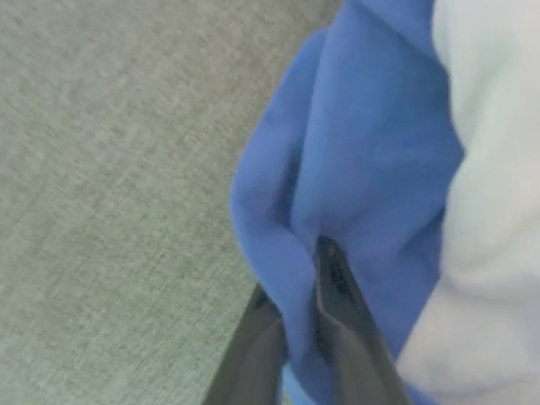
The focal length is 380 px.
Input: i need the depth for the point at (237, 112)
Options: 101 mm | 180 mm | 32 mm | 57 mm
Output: 101 mm
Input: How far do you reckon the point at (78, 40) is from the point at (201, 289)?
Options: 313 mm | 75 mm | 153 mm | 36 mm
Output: 75 mm
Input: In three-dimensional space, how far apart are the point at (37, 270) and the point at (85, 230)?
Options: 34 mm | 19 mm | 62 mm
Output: 19 mm
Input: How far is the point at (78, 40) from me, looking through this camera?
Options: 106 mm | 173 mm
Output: 106 mm
